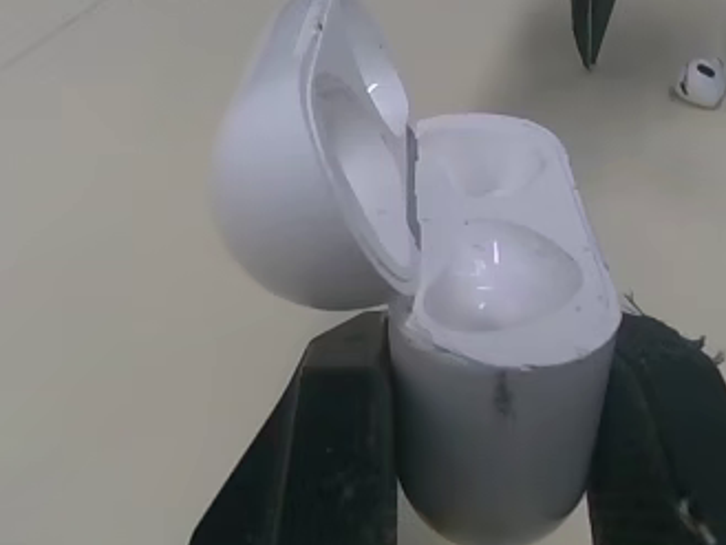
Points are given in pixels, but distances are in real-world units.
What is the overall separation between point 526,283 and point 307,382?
2.1 centimetres

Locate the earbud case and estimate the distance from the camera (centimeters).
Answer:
[482,283], 7.8 centimeters

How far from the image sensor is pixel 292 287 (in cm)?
7.9

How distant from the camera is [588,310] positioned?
0.07 meters

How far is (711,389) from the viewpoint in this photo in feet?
0.23

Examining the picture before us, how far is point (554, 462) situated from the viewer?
0.253 ft

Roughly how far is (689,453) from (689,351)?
0.01 meters

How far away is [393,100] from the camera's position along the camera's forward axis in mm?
98

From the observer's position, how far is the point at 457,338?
72 millimetres

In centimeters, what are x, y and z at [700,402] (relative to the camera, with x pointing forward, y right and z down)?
(7.0, 2.8, 1.1)

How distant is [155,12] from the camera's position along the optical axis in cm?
39.4

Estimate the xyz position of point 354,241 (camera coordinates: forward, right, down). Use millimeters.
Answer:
(72, -1, -3)

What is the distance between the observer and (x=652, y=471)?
0.213 ft

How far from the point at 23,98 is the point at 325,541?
1.027 feet

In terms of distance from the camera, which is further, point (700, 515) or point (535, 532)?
point (535, 532)

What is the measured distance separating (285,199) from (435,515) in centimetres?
3.5
